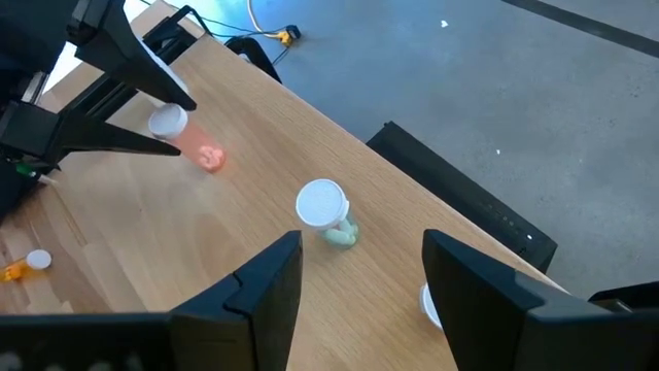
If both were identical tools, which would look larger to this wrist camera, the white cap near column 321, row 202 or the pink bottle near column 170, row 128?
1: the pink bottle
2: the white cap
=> 2: the white cap
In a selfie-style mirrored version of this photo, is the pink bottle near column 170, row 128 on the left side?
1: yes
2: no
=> 2: no
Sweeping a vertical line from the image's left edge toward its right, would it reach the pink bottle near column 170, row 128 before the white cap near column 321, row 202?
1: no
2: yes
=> 2: yes
